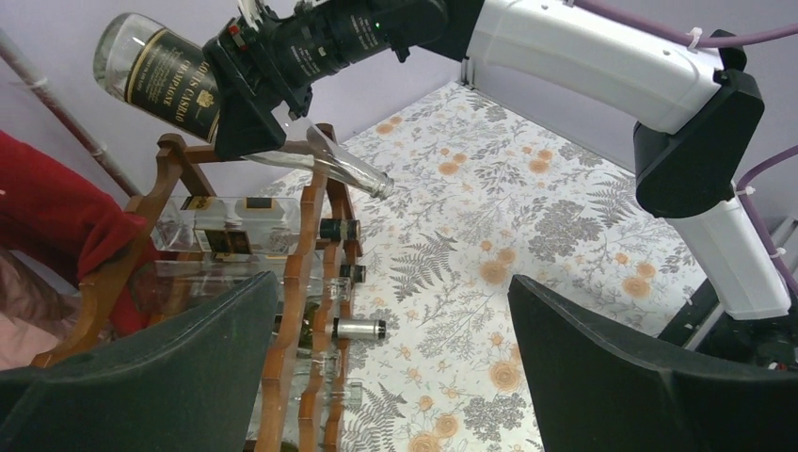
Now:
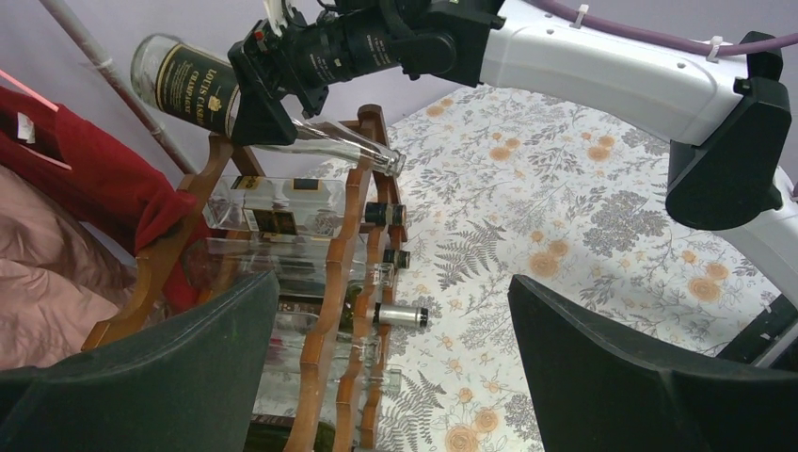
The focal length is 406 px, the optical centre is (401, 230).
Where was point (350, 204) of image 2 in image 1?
[305, 221]
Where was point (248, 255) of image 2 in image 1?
[201, 276]
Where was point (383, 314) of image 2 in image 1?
[341, 328]
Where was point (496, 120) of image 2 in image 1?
[443, 136]
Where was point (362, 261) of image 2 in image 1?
[319, 277]
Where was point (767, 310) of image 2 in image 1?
[688, 302]
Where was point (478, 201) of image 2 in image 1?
[429, 214]
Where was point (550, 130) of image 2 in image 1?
[494, 145]
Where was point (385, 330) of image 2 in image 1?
[344, 345]
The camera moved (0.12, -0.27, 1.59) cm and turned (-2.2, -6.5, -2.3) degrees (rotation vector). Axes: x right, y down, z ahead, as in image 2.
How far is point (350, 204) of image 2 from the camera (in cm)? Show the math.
Match in image 1: (305, 221)
Lens distortion: small
Corrected for the turn = (305, 221) rotated by (2.2, 6.5, 2.3) degrees = (353, 203)
Shift in x = 353 - 350 = 3 px, too small to triangulate
Estimated depth ≈ 43.5 cm
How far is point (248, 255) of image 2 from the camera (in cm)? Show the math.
Match in image 1: (201, 276)
Lens distortion: small
Corrected for the turn = (201, 276) rotated by (2.2, 6.5, 2.3) degrees = (255, 252)
Shift in x = 255 - 248 = 7 px, too small to triangulate
Estimated depth ≈ 54.4 cm
